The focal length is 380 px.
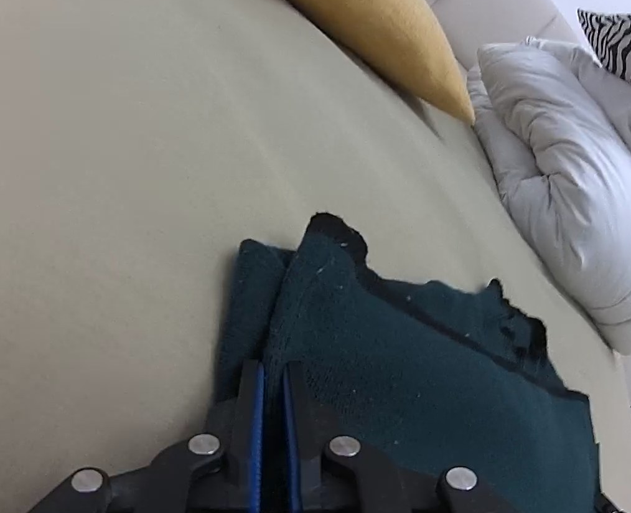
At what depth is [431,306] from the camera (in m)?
0.219

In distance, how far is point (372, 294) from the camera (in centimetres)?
17.4

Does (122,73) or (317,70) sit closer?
(122,73)

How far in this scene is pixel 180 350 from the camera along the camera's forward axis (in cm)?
11.4

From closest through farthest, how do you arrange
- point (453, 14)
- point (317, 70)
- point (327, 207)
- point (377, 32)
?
point (327, 207), point (317, 70), point (377, 32), point (453, 14)

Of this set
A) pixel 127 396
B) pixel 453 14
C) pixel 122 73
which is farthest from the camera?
pixel 453 14

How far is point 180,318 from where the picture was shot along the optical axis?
120 millimetres

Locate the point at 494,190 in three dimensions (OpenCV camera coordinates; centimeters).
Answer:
(29.7, -10.9, 57.4)

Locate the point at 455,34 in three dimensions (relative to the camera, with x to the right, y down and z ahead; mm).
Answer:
(626, -939, 1356)

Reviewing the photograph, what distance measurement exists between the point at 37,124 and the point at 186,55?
0.385ft

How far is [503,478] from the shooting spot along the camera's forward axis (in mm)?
175

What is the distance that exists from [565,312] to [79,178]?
0.606 metres

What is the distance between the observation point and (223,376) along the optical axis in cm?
11.6

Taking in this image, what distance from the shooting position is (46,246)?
0.099m

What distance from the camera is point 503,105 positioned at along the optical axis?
25.41 inches

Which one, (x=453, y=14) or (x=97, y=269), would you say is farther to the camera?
(x=453, y=14)

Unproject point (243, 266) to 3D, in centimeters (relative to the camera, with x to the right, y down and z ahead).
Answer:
(-2.7, 0.4, 14.0)

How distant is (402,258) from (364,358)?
0.099 meters

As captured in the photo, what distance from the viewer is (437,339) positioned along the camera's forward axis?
0.627 feet

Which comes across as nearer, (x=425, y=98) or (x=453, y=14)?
(x=425, y=98)

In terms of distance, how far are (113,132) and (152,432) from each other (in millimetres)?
119

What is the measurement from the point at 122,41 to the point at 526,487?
36.5 cm

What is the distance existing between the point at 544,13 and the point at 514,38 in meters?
0.220
